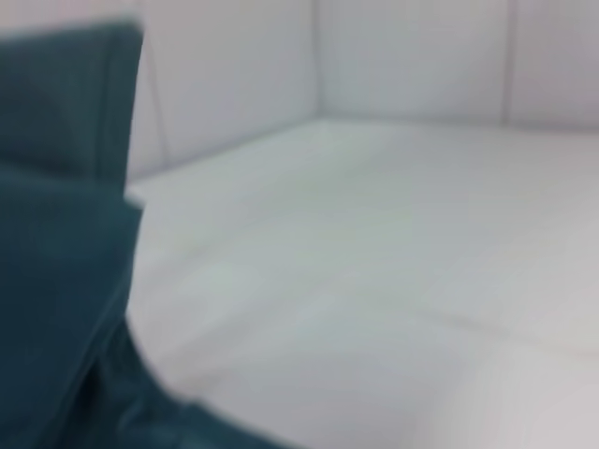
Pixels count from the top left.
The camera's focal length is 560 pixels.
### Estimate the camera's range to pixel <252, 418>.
approx. 13.0 inches

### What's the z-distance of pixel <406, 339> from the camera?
approx. 15.3 inches

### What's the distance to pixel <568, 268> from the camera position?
approx. 18.0 inches

